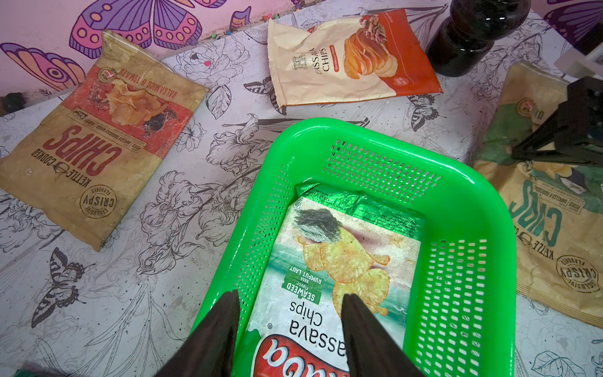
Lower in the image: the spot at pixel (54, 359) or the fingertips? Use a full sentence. The spot at pixel (54, 359) is lower in the image.
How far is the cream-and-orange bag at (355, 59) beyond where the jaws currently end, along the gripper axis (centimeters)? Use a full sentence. Depth-wise, along the approach, the cream-and-orange bag at (355, 59) lies in front of the fingers by 36.9 cm.
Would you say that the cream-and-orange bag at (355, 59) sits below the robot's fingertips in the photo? No.
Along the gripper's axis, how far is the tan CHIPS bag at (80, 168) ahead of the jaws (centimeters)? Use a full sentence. The remaining forward travel before the fingers are even with the tan CHIPS bag at (80, 168) is 23.0 cm.
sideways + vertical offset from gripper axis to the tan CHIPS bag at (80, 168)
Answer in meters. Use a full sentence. The in-plane displacement from the gripper axis to the tan CHIPS bag at (80, 168) amounts to 0.315 m to the left and 0.034 m down.
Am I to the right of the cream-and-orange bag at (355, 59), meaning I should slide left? No.
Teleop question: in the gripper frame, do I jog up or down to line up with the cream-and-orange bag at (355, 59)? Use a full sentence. In the gripper's own frame, pointing straight at the cream-and-orange bag at (355, 59) requires the gripper to move up.
